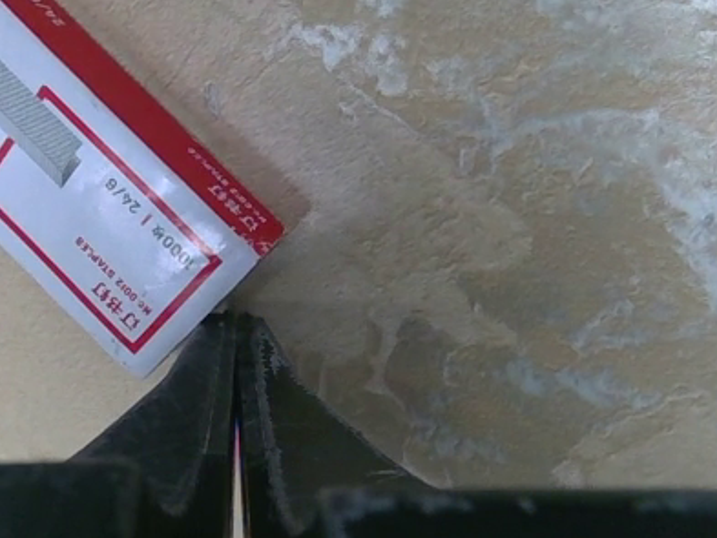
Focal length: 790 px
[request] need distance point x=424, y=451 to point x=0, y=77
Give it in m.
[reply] About 0.101 meters
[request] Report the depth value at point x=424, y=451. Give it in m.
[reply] About 0.151 meters
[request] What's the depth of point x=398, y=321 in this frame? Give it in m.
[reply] About 0.143 meters
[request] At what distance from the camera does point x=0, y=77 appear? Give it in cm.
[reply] About 12.7 centimeters
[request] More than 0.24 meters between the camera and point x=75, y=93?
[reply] Nope
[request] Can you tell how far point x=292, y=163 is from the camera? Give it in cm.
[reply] About 13.7 centimeters
